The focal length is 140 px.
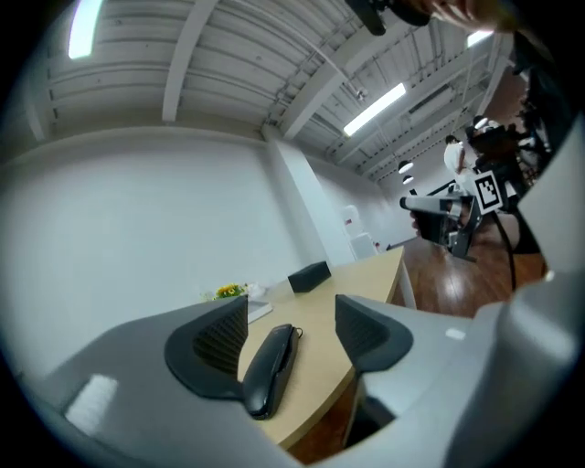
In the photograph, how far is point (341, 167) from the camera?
144.74 inches

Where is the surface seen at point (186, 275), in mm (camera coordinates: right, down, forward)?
(-776, 312, 831)

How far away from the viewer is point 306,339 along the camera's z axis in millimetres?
266

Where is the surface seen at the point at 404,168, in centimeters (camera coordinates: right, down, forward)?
(363.7, -209.4, 353.6)

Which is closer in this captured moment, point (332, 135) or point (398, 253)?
point (398, 253)

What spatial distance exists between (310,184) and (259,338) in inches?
67.91

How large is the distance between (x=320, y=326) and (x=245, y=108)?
7.798ft

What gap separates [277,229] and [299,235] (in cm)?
29.9

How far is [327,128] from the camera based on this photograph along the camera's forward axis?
2.322m

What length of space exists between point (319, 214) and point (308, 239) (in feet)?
1.045

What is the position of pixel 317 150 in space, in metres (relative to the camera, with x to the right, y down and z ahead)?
(0.576, -1.923, 2.911)

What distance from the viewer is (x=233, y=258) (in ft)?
3.590

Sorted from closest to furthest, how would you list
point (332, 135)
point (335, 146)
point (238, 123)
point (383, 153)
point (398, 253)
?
point (398, 253) < point (238, 123) < point (332, 135) < point (335, 146) < point (383, 153)

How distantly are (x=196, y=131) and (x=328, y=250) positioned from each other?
2017 millimetres

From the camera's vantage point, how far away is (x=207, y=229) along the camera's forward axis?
1043mm

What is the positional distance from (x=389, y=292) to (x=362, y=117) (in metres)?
2.500

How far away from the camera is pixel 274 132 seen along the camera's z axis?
1831 millimetres

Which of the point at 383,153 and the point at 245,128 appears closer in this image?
the point at 245,128

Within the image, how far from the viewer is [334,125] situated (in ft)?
7.755

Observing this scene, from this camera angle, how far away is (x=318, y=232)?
4.750ft

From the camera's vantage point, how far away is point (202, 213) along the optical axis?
1055 mm

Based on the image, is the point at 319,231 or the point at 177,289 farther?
the point at 319,231

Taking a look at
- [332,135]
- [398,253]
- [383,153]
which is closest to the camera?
[398,253]
